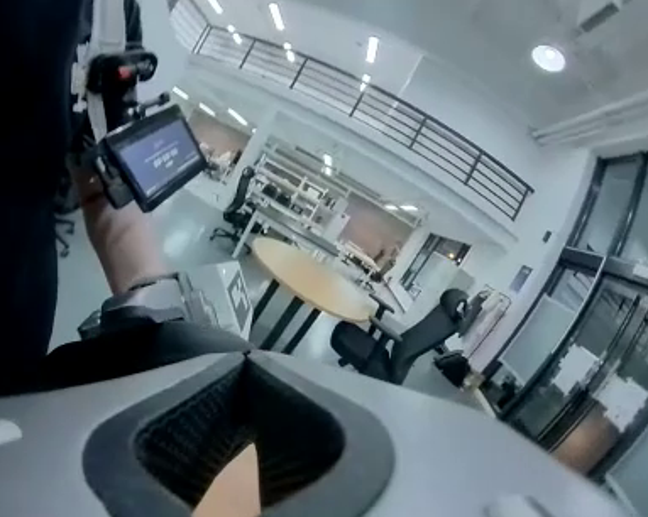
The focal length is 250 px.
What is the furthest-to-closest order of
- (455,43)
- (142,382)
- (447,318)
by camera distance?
(455,43) → (447,318) → (142,382)

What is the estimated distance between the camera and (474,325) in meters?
3.889

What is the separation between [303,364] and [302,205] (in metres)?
4.163

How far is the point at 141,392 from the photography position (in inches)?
2.36

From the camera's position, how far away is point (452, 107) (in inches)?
145.40

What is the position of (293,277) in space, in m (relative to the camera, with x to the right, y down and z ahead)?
(-0.178, 0.118, 1.534)

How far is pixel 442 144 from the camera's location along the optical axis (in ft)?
12.454

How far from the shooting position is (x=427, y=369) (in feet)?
11.434

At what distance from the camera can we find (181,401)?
63mm

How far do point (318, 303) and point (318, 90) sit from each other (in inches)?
148.26

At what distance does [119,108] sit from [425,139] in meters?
4.396

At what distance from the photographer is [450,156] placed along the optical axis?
381.7 centimetres

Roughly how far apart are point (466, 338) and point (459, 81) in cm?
395.8

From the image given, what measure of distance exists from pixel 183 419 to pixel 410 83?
190.44 inches

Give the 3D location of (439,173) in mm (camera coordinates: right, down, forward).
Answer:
(1812, -1251, 3840)

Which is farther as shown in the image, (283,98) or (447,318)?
(283,98)

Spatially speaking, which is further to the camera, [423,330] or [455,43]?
[455,43]

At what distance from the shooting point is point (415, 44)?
3284mm

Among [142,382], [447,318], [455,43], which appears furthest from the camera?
[455,43]

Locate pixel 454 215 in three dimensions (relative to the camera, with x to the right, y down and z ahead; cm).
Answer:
(214.9, -65.2, 416.1)

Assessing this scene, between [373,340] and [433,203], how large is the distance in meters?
3.099

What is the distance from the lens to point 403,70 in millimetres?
3644
